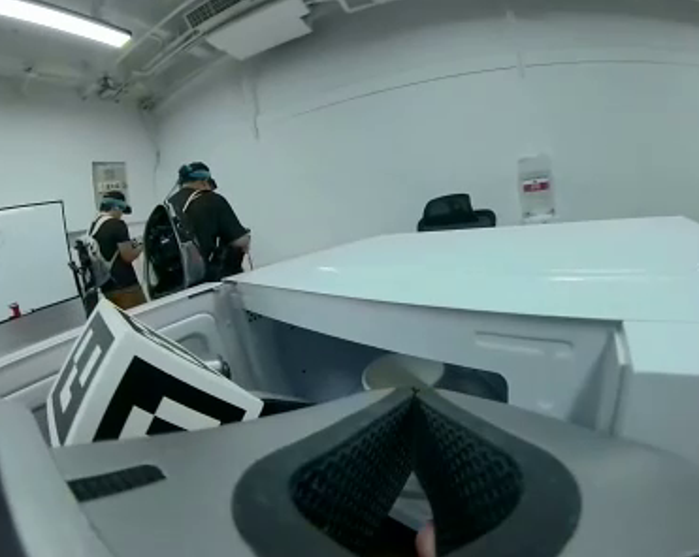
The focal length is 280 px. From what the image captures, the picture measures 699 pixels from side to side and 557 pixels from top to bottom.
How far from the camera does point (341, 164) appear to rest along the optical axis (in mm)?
2476

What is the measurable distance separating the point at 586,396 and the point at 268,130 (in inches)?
125.04

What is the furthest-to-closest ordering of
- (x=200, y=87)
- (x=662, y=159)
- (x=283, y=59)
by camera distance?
(x=200, y=87) → (x=283, y=59) → (x=662, y=159)

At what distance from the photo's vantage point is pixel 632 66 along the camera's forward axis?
1210 millimetres

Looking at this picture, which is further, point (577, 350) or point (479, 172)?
point (479, 172)

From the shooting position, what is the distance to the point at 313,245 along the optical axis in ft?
9.165

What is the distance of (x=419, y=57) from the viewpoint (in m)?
1.963

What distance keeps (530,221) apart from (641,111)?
1.410 metres

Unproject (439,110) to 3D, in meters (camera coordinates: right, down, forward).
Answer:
(0.688, -1.387, 2.012)

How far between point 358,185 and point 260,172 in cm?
110.3

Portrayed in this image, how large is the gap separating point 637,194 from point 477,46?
1.844 m

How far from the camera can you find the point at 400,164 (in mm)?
2261

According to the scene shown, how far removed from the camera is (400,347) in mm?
148

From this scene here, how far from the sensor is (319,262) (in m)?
0.316

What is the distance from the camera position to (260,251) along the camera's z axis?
121.30 inches

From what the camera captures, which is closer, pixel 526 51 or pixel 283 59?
pixel 526 51

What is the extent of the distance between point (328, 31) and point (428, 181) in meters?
1.797

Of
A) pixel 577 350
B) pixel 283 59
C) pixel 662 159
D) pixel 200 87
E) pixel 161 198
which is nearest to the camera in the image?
pixel 577 350

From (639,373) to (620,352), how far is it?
0.014 metres

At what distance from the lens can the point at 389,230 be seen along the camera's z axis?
244.3 cm

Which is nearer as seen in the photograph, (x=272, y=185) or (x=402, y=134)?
(x=402, y=134)

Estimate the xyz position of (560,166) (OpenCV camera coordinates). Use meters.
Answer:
(1.610, -0.877, 1.712)

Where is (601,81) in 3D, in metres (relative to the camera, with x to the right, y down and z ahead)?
(1.929, -1.590, 1.377)
